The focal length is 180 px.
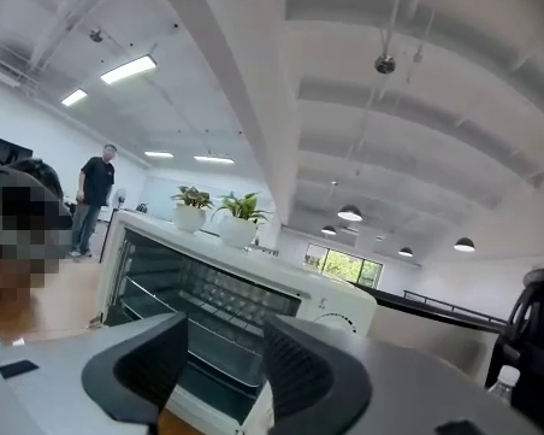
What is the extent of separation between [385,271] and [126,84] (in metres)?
8.370

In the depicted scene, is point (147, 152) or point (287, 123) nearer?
point (287, 123)

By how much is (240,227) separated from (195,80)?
364.1cm

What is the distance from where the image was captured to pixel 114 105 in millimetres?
3079

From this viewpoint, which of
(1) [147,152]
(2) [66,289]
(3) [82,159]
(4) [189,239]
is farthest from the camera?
(1) [147,152]

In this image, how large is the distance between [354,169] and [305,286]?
465.2cm

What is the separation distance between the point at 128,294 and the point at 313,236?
589.4 cm

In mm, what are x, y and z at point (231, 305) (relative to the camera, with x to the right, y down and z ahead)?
(-95, 224, 422)

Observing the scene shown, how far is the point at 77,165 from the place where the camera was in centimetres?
318.2

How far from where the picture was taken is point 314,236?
590.6cm

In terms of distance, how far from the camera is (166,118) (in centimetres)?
371.6

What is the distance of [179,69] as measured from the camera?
2368mm

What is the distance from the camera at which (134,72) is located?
5.389 ft

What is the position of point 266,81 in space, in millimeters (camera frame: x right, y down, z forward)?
(5, -1314, 1566)

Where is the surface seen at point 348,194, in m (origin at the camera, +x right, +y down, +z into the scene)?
(2.169, -0.648, 5.172)

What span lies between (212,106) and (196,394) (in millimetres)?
4166

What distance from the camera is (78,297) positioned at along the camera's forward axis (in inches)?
10.53

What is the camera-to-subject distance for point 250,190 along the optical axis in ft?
16.879

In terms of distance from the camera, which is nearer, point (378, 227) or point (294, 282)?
point (294, 282)

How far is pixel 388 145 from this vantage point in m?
3.335

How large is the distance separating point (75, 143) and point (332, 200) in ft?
25.186

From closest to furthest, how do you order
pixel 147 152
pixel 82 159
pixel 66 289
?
pixel 66 289 < pixel 82 159 < pixel 147 152

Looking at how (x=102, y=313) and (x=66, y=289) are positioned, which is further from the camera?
(x=66, y=289)
